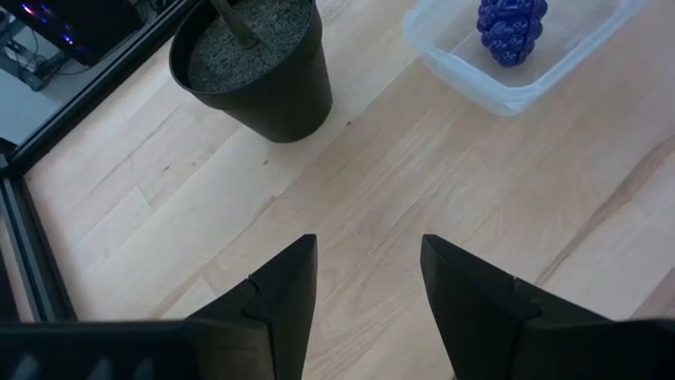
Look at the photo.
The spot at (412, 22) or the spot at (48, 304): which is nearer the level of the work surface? spot at (48, 304)
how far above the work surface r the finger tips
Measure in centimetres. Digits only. 14.0
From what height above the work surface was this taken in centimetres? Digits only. 24.7
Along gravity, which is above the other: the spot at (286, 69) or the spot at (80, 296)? spot at (286, 69)
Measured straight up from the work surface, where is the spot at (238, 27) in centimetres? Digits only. 9.6
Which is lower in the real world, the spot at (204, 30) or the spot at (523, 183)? spot at (523, 183)
